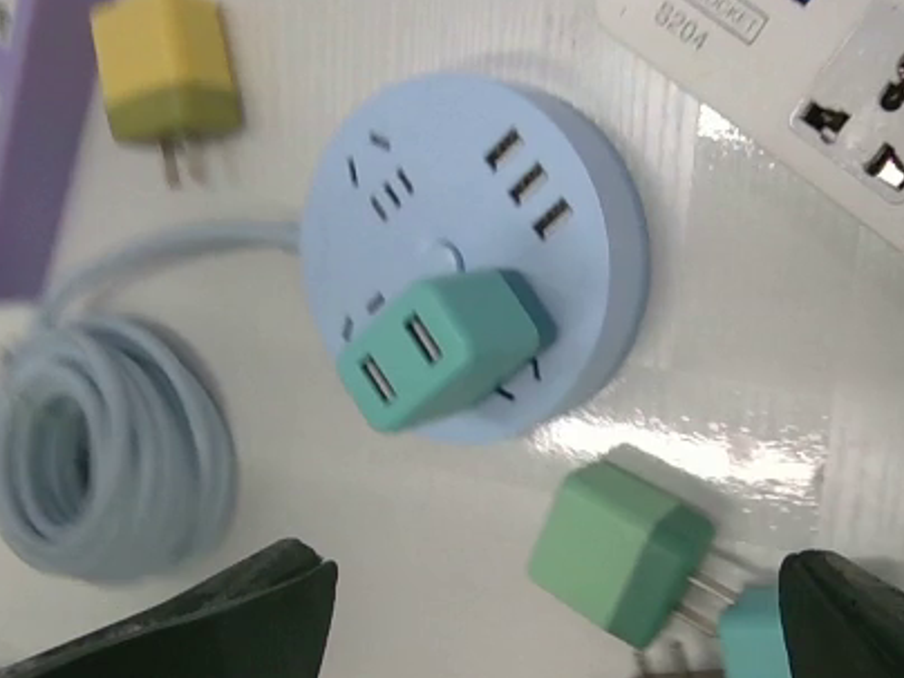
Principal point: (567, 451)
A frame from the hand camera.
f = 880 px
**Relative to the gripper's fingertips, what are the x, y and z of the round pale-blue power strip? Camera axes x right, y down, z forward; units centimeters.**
(-2.7, -9.7, 9.8)

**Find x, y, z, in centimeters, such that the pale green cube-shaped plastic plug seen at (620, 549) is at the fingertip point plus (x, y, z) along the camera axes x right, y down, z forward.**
(1.8, 1.0, 10.7)

